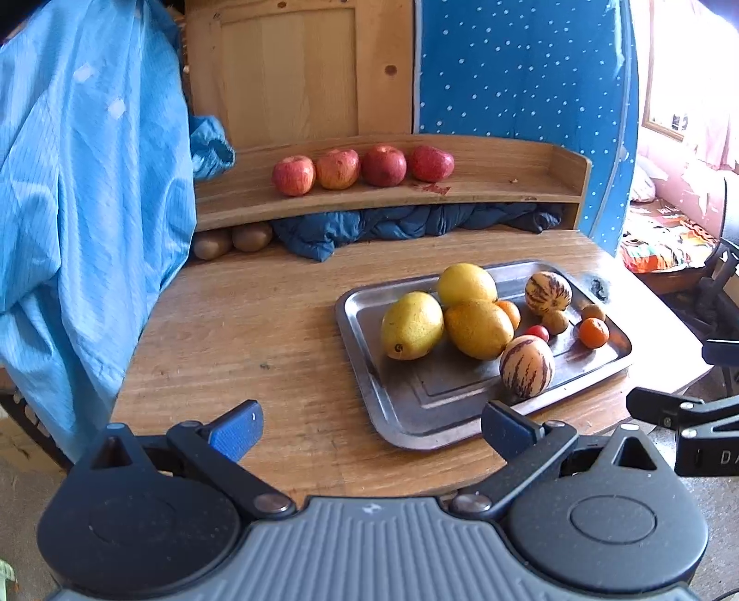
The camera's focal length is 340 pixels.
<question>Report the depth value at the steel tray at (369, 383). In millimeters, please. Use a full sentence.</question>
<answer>The depth of the steel tray at (369, 383) is 272 mm.</answer>
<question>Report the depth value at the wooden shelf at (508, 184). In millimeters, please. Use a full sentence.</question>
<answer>The depth of the wooden shelf at (508, 184) is 505 mm.</answer>
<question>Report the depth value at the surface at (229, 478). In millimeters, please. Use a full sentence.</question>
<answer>The depth of the surface at (229, 478) is 67 mm.</answer>
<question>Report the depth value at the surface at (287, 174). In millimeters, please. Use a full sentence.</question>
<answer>The depth of the surface at (287, 174) is 420 mm.</answer>
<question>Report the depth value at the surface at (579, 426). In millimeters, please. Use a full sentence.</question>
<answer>The depth of the surface at (579, 426) is 243 mm.</answer>
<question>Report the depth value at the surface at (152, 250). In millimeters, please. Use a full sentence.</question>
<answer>The depth of the surface at (152, 250) is 355 mm.</answer>
